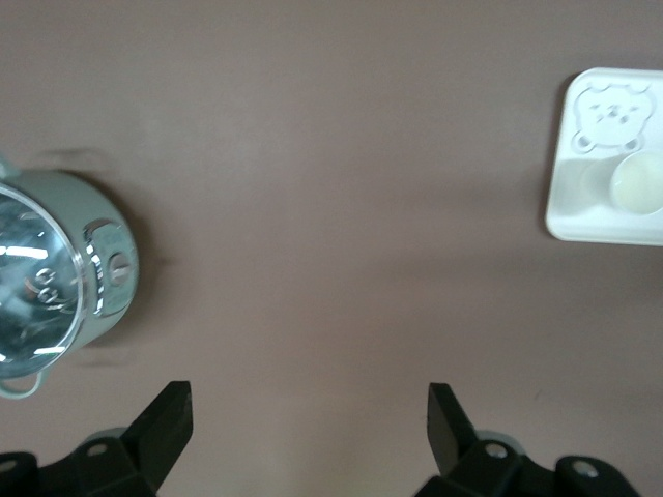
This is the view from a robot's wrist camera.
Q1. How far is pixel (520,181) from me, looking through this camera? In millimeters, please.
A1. 547 millimeters

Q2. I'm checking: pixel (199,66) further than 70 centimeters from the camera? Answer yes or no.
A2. no

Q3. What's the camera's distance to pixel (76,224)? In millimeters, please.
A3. 457 millimeters

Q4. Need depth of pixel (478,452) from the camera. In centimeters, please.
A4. 10.4 centimeters

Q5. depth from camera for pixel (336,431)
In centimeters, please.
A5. 63.1 centimeters

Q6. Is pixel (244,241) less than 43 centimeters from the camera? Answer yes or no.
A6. no

